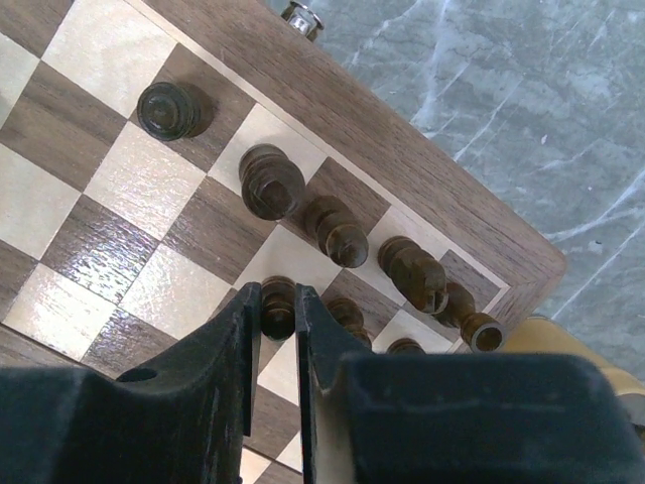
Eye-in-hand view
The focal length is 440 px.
Q1. I'd like the distance from the camera to point <374, 303>. Reply in plain English.
A1. Looks like 17.6 cm.

Q2. I'd like the distance from the camera to point <55, 90>. Reply in plain English.
A2. Looks like 13.2 cm.

Q3. I'd like the distance from the camera to point <68, 149>. Reply in plain English.
A3. Looks like 13.8 cm.

Q4. I'd like the distance from the camera to point <601, 39>. Reply in plain English.
A4. Looks like 18.6 cm.

Q5. I'd like the distance from the camera to point <116, 369>. Reply in plain English.
A5. Looks like 16.4 cm.

Q6. I'd like the distance from the camera to point <543, 227>. Reply in plain English.
A6. Looks like 20.9 cm.

